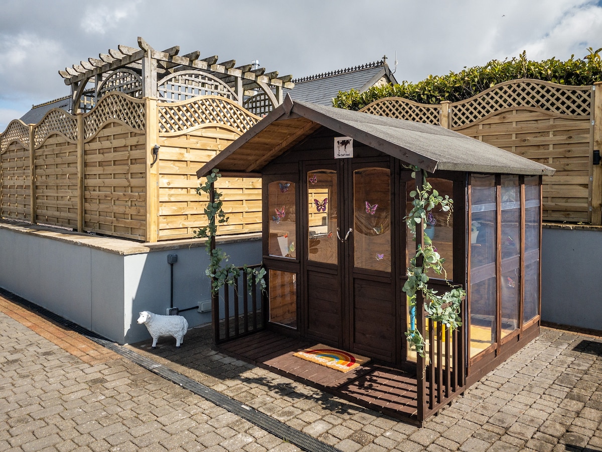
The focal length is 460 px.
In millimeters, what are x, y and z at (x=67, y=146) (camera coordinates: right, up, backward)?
(-4015, 1361, -7965)

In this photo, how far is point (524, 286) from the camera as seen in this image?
5324mm

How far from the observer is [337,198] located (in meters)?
5.00

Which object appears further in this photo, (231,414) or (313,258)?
(313,258)

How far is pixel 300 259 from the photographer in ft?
17.8

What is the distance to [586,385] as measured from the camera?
4.29m

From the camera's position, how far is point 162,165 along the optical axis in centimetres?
618

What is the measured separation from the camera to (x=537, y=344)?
5.42 meters

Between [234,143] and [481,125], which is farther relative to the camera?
[481,125]

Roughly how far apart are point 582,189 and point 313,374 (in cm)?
436

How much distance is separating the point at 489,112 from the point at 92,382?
6254 millimetres

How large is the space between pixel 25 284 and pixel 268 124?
610 centimetres

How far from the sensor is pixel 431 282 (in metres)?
4.26

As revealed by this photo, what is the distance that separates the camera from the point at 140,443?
11.2 feet

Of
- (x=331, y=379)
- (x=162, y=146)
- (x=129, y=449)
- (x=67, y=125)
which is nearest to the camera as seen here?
(x=129, y=449)

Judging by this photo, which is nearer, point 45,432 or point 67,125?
point 45,432

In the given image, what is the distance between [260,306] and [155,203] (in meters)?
2.28

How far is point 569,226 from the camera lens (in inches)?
236

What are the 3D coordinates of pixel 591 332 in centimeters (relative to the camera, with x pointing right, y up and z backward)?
(370, -135, -588)

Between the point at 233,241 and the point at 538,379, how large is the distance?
4.20m

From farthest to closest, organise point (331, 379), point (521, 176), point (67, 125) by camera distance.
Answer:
point (67, 125), point (521, 176), point (331, 379)

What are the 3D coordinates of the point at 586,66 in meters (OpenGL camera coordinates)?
(4.01, 2.24, -6.50)

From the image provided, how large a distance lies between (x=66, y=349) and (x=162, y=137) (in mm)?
2898
